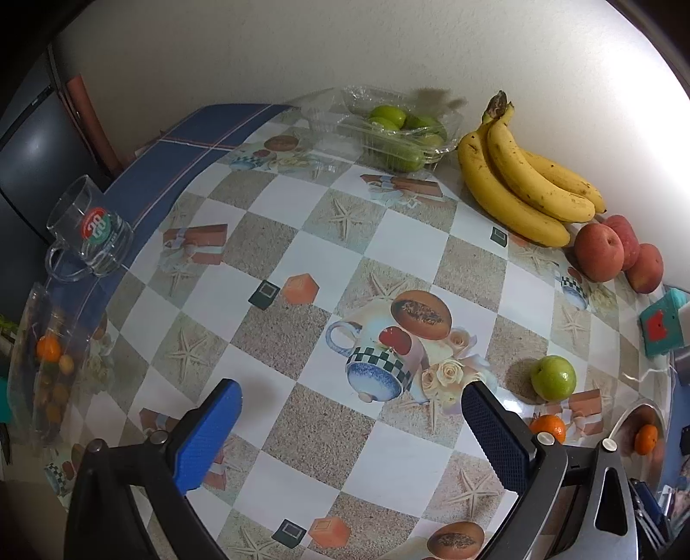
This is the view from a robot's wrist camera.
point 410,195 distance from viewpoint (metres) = 0.266
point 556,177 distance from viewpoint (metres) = 0.219
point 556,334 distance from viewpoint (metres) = 0.204
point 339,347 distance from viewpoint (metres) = 0.204
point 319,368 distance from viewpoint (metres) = 0.197
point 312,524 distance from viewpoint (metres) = 0.146
